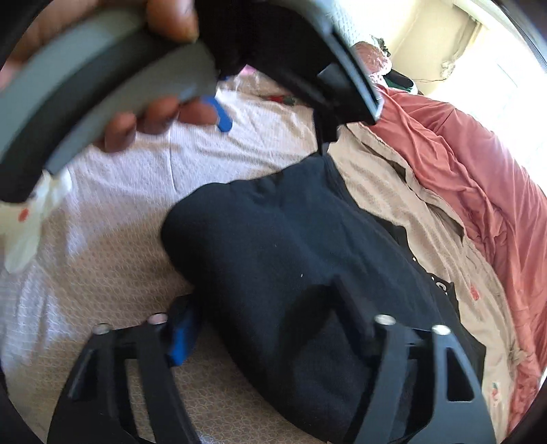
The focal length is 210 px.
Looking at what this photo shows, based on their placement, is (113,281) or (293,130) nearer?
(113,281)

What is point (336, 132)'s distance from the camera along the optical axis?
12.8cm

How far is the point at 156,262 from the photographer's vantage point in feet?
0.366

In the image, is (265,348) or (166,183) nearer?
(265,348)

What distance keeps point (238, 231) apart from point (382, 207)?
253 mm

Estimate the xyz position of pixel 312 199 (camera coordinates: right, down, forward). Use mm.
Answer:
(35, -21, 176)

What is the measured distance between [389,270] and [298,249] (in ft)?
0.313

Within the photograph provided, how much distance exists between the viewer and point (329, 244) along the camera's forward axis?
5.96 inches

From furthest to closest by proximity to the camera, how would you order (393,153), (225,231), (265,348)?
(393,153) > (225,231) > (265,348)

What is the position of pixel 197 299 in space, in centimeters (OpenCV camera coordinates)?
(-3.6, 3.7, 9.4)

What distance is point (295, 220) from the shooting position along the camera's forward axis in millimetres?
152

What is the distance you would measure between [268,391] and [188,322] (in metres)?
0.050

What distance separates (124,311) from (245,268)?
0.237ft

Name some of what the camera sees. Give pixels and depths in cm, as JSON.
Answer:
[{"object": "thick black garment", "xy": [274, 239], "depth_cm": 11.8}]

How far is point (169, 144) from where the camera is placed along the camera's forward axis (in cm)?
18.5

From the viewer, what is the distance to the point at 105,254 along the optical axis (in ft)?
0.316

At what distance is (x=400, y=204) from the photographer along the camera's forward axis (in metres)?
0.294

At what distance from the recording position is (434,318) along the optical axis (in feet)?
0.464
